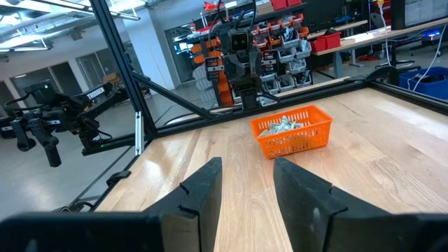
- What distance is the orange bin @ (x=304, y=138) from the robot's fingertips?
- 14.0 inches
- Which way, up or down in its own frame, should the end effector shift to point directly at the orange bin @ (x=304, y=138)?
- down
